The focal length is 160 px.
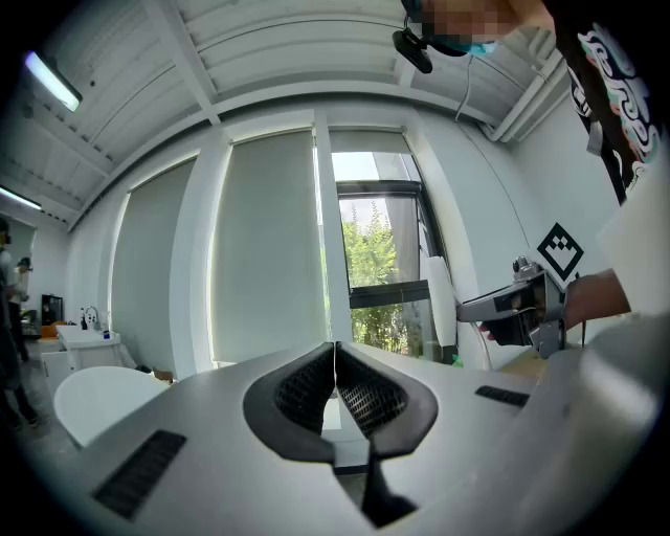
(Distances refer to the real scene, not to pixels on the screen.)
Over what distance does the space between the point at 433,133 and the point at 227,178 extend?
1.84 m

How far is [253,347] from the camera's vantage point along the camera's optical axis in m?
0.91

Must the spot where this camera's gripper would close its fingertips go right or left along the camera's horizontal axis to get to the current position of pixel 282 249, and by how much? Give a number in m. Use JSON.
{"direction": "left", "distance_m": 0.361}

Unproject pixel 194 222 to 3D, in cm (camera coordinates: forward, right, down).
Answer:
(87.4, -99.3, -31.5)

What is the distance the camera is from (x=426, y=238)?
1229 mm

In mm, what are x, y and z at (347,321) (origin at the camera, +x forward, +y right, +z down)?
(824, 64, 296)

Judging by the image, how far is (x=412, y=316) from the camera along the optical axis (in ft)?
3.70

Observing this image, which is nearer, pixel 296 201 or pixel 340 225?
pixel 340 225

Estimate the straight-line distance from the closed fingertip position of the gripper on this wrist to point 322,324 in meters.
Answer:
0.89

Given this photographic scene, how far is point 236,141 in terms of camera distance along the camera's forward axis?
3.877ft

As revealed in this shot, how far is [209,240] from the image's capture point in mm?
995

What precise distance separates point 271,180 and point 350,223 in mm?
725

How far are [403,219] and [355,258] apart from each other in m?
0.58

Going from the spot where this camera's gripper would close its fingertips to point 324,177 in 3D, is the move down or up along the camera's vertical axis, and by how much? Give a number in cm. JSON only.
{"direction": "up", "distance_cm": 63.0}

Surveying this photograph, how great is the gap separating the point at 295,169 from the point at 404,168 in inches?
39.97

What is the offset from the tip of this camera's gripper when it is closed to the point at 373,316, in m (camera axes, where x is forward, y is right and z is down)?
(1.012, 0.273, 0.314)

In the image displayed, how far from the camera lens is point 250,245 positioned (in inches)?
40.07

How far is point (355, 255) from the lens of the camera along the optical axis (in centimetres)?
125.1

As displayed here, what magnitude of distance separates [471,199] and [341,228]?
97.8cm

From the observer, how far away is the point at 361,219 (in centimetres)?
129.2

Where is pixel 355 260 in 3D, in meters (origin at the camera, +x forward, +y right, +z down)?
(1.246, 0.160, -0.055)

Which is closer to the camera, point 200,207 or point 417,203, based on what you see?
point 200,207

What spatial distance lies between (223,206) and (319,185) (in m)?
0.81

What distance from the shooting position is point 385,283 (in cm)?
124.1

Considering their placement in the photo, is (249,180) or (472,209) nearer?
(472,209)
